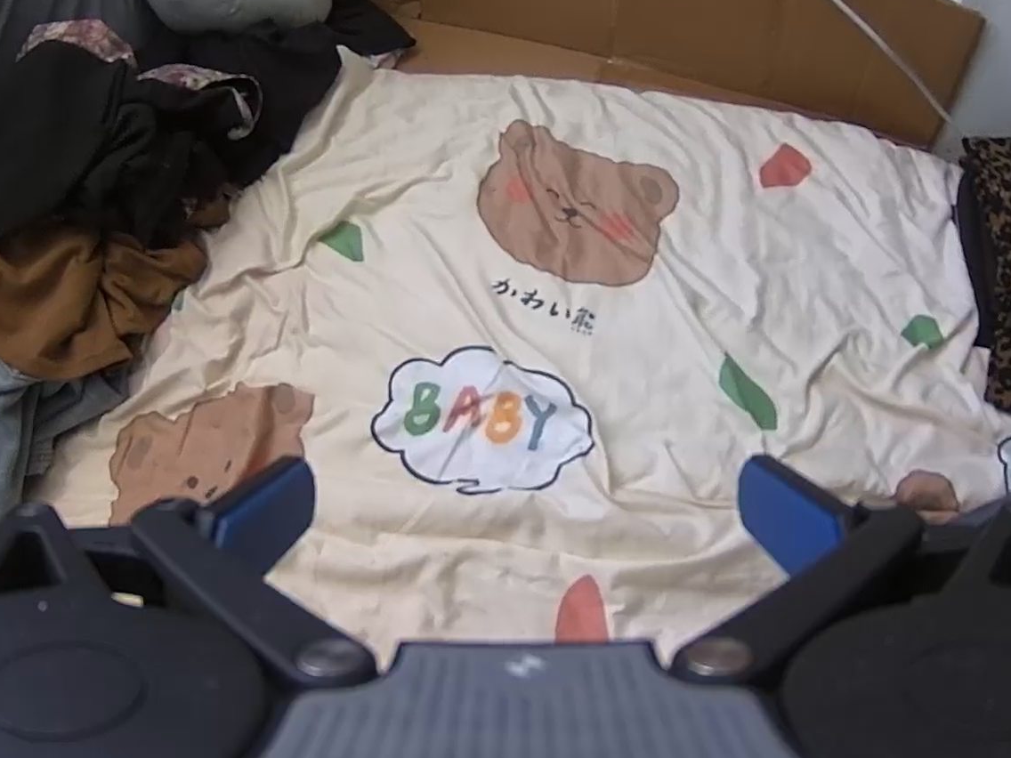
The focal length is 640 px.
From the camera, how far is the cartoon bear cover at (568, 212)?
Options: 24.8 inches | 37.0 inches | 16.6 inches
24.8 inches
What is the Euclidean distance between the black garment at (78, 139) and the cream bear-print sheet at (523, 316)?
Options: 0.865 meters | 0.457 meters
0.457 meters
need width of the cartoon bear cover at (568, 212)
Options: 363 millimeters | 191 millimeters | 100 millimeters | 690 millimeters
191 millimeters
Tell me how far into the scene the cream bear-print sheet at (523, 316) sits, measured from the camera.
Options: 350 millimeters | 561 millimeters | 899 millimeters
561 millimeters
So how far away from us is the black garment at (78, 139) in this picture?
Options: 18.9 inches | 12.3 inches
18.9 inches
